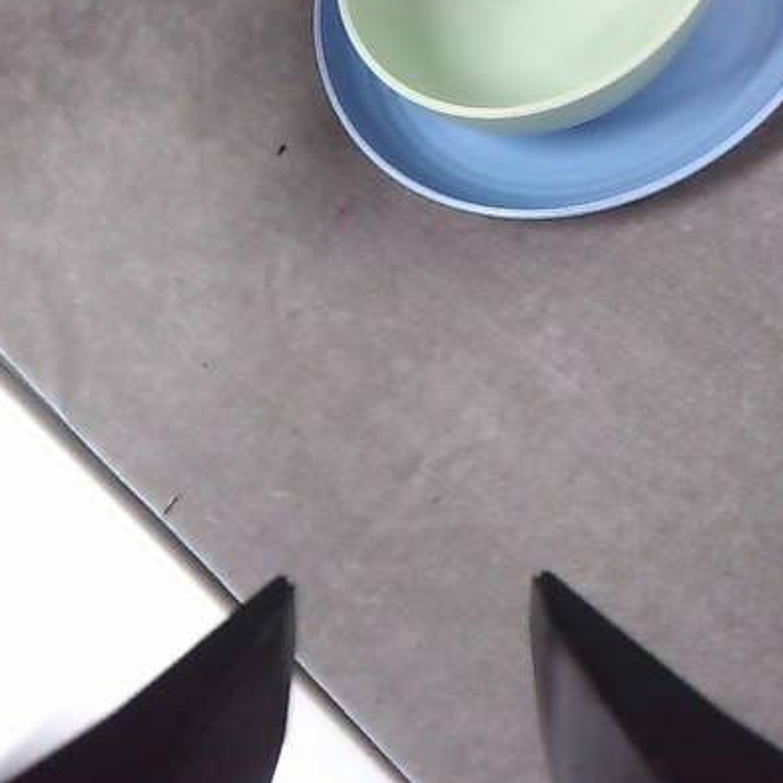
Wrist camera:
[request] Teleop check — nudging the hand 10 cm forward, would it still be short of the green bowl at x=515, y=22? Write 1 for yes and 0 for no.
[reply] 1
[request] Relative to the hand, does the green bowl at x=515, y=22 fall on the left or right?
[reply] To reach the green bowl at x=515, y=22, the hand has to go right.
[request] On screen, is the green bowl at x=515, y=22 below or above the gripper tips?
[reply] In the photo, the green bowl at x=515, y=22 is above the gripper tips.
